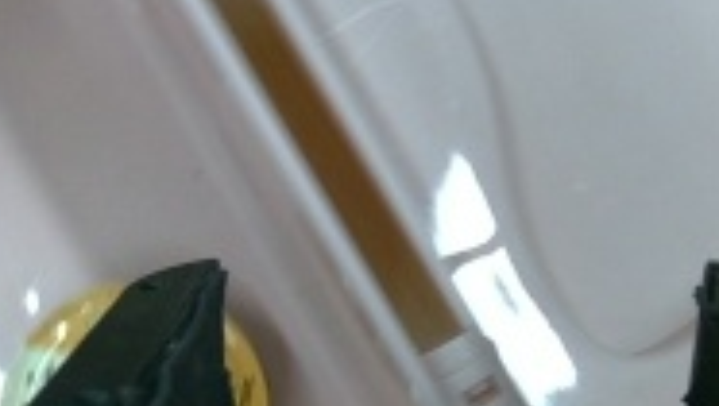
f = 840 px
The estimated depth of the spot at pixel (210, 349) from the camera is 9.1 centimetres.
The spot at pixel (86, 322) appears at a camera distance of 22.1 centimetres.
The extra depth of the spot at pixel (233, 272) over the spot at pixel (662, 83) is 7.7 centimetres.
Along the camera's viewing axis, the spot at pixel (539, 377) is 14.2 centimetres out.
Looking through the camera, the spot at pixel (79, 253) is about 24.6 centimetres away.
